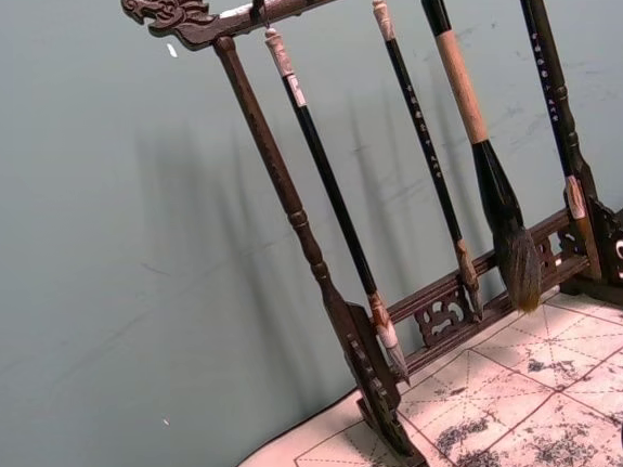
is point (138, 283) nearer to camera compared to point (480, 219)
Yes

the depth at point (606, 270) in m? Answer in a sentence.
From the lens, point (606, 270) is about 0.471 metres away.

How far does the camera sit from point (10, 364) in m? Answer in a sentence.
Seen from the camera, point (10, 364) lies at a depth of 0.440 metres.

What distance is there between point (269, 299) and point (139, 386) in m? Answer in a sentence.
The real-world distance between point (269, 299) and point (139, 386) is approximately 0.175 metres.

